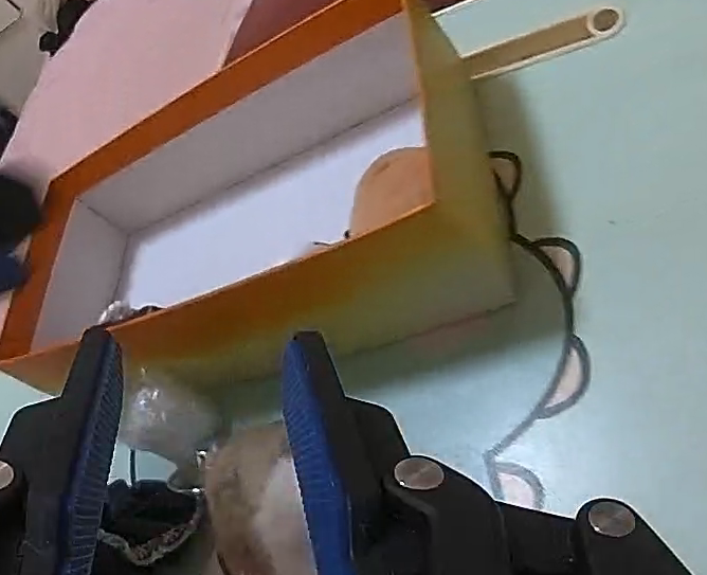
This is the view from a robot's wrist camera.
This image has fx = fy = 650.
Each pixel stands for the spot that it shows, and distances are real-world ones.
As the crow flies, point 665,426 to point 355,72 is 205 mm.
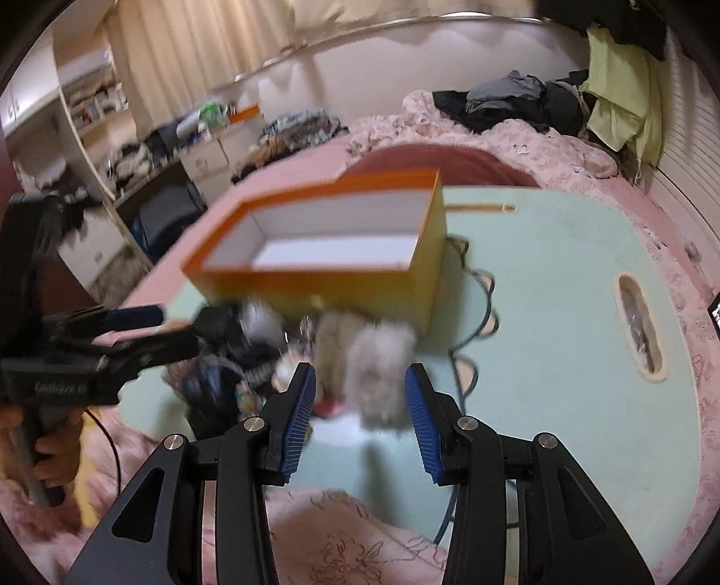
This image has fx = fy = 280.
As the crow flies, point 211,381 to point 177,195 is 1921 mm.
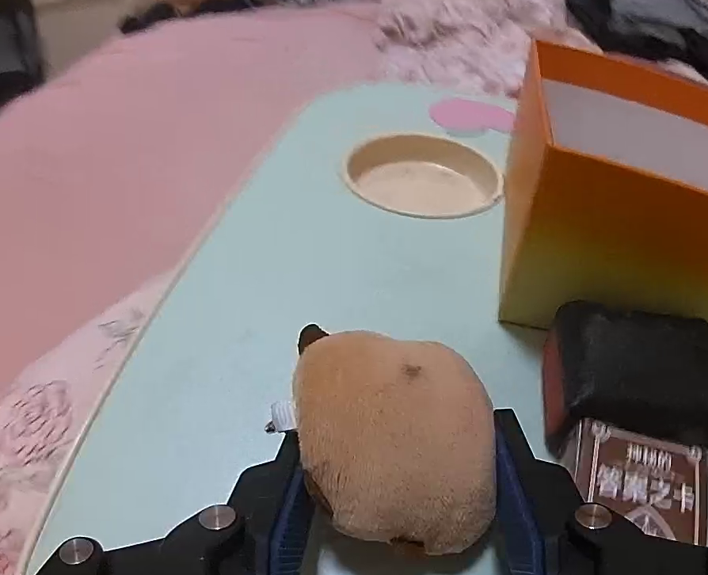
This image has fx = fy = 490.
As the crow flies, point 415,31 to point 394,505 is 995 mm.
